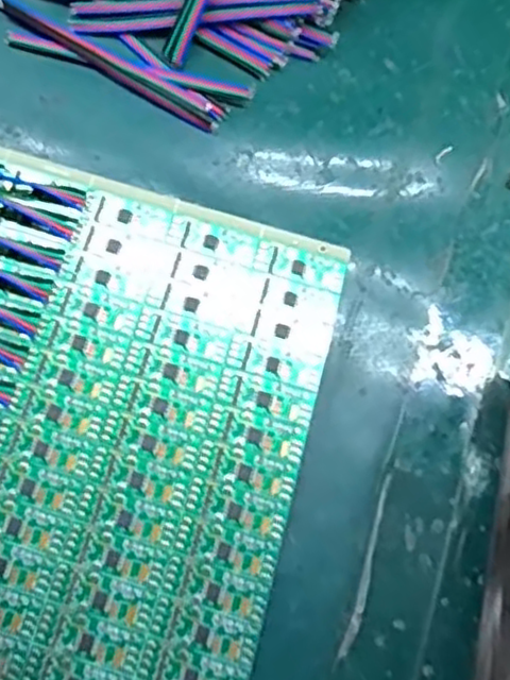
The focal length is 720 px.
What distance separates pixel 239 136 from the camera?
0.265 meters

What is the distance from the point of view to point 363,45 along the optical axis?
28.0 centimetres

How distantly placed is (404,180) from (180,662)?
17.8 centimetres

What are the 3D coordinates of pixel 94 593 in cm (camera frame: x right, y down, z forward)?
(-5.0, 7.6, 23.3)

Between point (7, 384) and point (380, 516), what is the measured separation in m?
0.129

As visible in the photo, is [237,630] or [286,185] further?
[286,185]

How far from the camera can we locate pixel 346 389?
253 millimetres

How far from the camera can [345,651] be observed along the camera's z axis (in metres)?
0.240

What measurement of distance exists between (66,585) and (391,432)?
0.115 metres

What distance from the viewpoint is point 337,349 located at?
0.836 ft

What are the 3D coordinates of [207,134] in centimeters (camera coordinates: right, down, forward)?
(-1.8, -7.8, 26.3)

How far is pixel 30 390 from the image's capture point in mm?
240

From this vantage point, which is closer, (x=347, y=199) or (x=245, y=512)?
(x=245, y=512)

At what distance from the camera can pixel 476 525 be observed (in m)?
0.252

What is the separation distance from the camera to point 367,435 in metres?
0.253

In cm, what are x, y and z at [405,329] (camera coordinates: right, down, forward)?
(5.2, -0.5, 26.0)

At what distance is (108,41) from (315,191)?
0.329ft

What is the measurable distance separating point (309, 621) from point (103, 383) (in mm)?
97

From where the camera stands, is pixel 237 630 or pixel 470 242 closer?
pixel 237 630

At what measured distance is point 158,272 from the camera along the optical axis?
0.252 m

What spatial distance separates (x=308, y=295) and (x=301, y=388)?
0.106 ft
